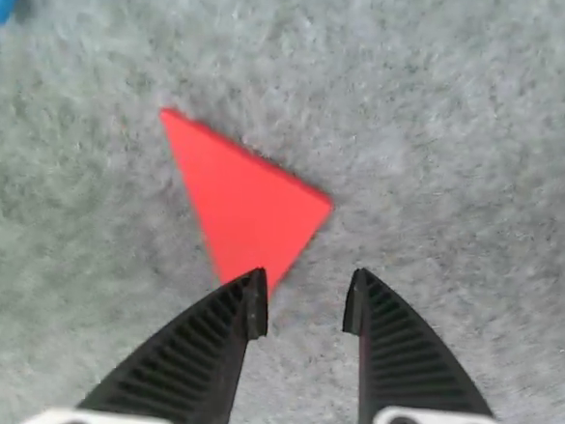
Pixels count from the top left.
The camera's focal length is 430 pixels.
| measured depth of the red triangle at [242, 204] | 16.4 cm |
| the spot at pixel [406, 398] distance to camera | 8.2 cm |
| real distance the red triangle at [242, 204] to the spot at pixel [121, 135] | 5.0 cm |
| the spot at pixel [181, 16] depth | 14.1 cm |
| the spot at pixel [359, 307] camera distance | 11.7 cm |
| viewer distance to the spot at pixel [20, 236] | 17.7 cm |
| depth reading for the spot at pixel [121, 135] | 15.9 cm |
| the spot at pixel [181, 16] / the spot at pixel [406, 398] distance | 12.7 cm |
